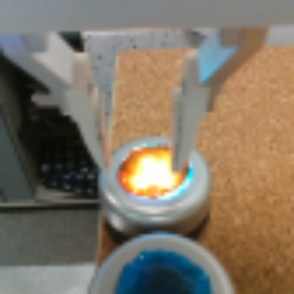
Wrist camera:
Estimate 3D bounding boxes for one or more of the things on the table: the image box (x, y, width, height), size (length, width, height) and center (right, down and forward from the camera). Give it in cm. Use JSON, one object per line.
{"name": "silver metal container", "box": [98, 136, 112, 98], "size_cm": [6.3, 6.1, 4.0], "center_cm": [0.6, 3.1, 22.3]}

